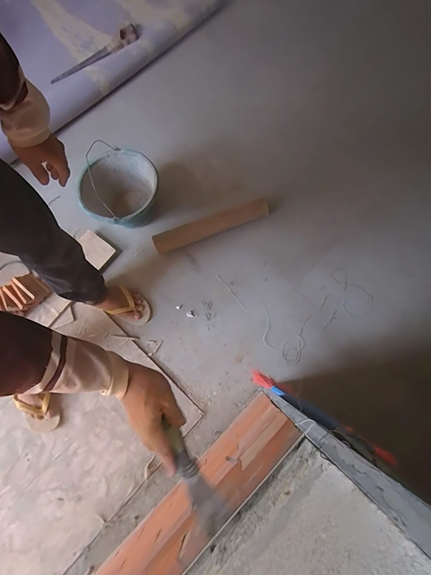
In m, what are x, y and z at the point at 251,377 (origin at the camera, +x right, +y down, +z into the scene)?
(0.116, 0.292, 0.977)

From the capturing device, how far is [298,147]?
1.254m

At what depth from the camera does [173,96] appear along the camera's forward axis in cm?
137.4

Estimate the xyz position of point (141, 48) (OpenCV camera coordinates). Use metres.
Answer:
(-0.310, -1.005, 1.260)

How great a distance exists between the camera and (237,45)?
4.022ft

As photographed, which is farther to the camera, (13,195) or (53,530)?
(53,530)

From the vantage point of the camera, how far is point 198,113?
4.473 feet

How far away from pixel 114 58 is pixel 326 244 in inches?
47.45

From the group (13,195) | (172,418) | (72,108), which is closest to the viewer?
(172,418)

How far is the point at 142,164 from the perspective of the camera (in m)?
1.031

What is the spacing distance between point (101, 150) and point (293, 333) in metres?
0.885

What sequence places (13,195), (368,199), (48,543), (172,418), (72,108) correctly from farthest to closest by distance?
(72,108) → (368,199) → (48,543) → (13,195) → (172,418)

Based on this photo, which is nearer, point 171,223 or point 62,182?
point 62,182

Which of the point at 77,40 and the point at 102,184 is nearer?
the point at 102,184

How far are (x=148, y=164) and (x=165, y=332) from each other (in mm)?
569

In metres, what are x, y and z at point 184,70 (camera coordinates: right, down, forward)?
(-0.140, -0.975, 1.349)

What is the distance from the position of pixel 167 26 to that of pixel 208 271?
106.0 cm

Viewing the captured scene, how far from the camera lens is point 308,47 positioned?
107.9cm

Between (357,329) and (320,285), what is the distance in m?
0.194

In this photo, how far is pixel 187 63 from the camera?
4.371ft

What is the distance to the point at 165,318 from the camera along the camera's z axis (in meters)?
1.055

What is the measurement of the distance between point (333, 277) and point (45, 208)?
0.882 m

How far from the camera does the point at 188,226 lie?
1055mm
